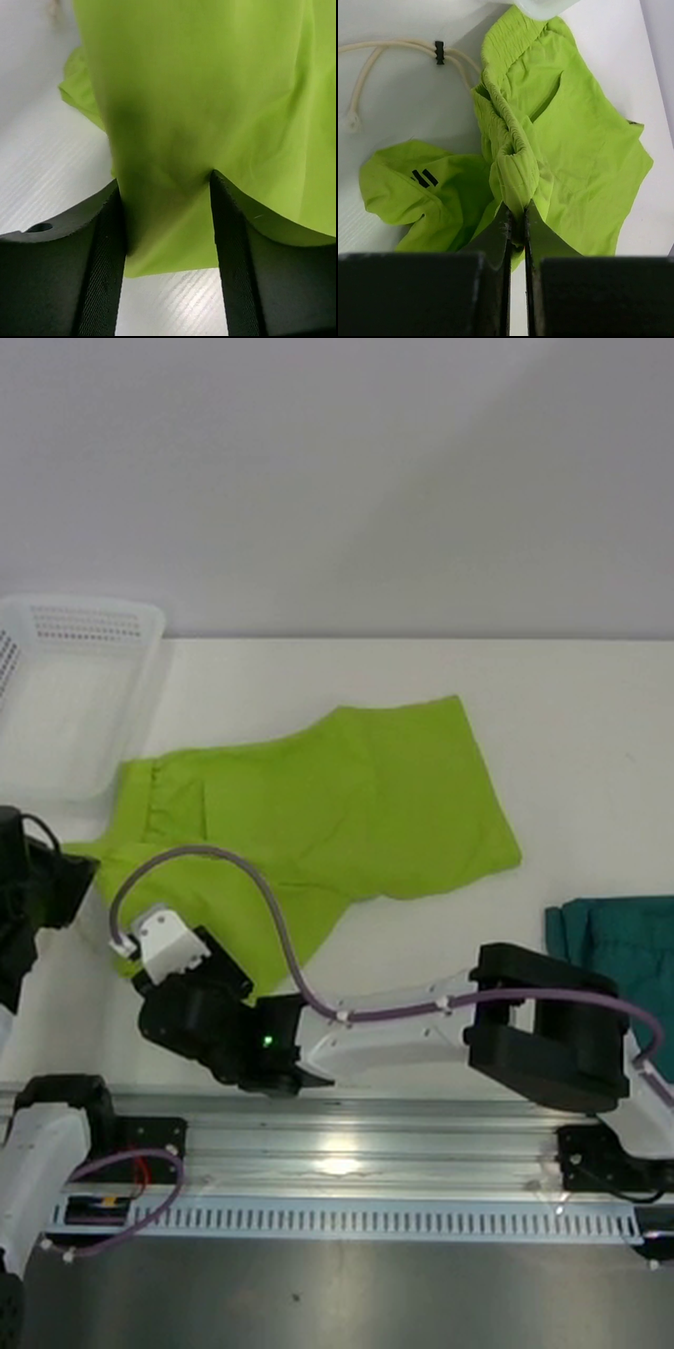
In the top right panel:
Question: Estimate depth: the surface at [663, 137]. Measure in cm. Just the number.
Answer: 68.5

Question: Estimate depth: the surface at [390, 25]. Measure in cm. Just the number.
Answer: 26.4

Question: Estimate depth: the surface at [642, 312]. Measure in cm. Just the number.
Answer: 2.9

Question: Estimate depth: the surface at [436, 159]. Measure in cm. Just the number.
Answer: 28.1

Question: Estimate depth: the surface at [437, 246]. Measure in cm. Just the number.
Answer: 27.0

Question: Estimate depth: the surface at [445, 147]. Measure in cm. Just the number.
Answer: 30.5

